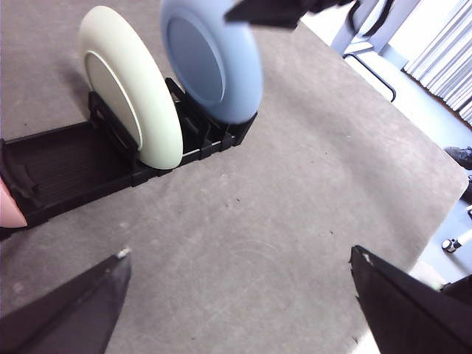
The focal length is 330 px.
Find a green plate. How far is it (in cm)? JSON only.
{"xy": [132, 88], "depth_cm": 32.7}
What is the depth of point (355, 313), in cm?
46.9
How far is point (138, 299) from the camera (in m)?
0.373
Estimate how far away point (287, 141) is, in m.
0.649
